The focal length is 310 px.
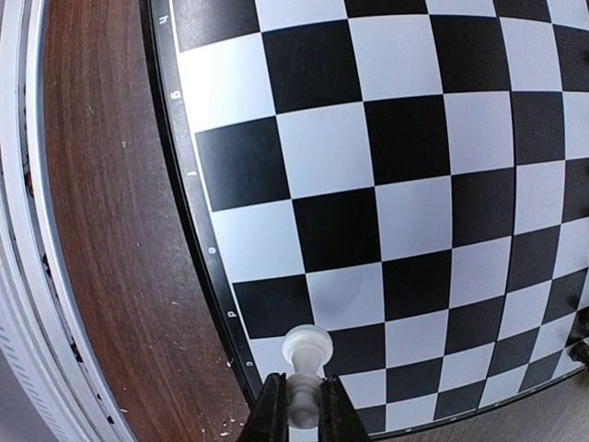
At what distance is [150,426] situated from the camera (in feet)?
0.64

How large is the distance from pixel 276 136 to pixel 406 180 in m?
0.05

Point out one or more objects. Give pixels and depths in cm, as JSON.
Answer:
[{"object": "board", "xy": [368, 184], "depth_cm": 11.4}]

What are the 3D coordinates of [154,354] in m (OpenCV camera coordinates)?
(-0.089, 0.084, 0.166)

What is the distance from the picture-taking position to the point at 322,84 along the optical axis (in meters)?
0.10

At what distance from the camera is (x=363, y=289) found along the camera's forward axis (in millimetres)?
128

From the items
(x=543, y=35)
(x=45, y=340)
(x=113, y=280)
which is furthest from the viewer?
(x=45, y=340)

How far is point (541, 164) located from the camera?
0.353 feet

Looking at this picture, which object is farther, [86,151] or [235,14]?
[86,151]

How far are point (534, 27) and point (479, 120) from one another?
0.179ft

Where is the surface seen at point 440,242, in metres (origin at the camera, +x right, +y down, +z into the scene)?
(0.058, 0.010, 0.120)

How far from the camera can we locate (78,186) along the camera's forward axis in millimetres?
134

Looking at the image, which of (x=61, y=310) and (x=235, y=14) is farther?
(x=61, y=310)

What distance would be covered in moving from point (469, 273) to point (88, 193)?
0.617 ft

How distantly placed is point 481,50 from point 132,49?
5.81 inches

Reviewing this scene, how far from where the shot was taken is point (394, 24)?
9.5cm

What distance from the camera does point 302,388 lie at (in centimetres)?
8.3

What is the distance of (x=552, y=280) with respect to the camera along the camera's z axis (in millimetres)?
126
